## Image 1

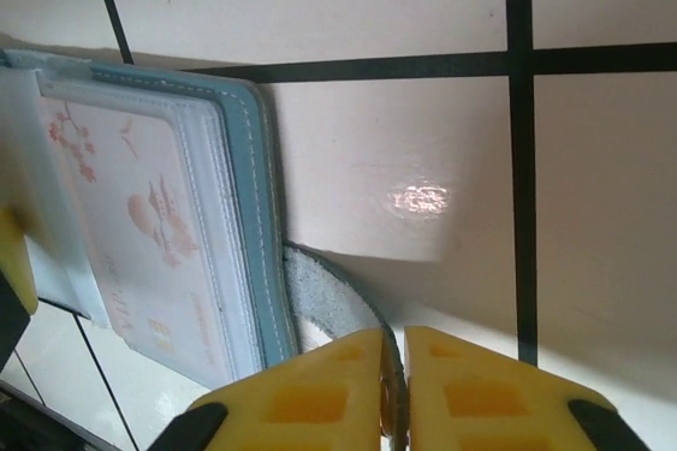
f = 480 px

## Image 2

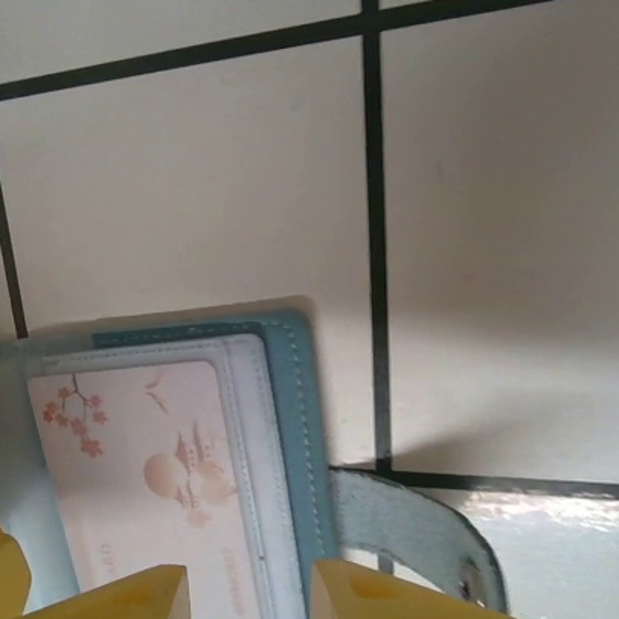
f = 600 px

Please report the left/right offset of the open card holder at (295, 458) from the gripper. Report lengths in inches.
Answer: 0.5 to the right
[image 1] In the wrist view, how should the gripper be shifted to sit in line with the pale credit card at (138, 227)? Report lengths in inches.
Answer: 2.8 to the left, then 0.0 up
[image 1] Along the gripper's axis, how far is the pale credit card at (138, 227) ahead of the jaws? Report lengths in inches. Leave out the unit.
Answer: 1.7
